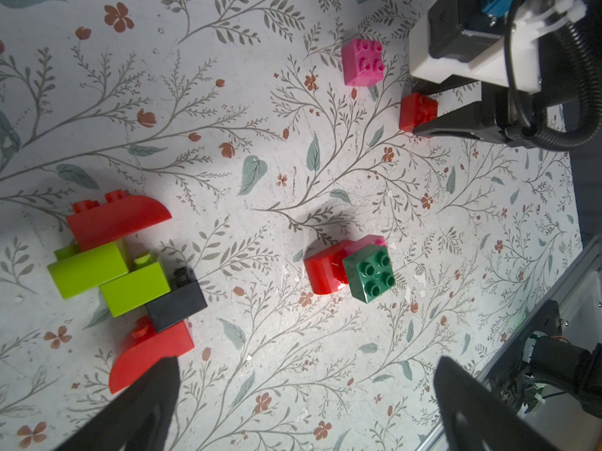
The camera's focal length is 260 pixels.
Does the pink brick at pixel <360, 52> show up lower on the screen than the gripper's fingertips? no
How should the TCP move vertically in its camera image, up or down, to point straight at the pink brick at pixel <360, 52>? up
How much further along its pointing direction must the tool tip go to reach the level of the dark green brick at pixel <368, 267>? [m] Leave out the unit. 0.099
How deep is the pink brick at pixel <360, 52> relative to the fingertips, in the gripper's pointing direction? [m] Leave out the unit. 0.212
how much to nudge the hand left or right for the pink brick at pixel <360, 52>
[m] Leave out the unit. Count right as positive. 0.052
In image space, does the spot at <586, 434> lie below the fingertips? yes
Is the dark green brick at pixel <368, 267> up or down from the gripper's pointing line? down
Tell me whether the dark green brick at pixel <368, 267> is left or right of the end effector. right
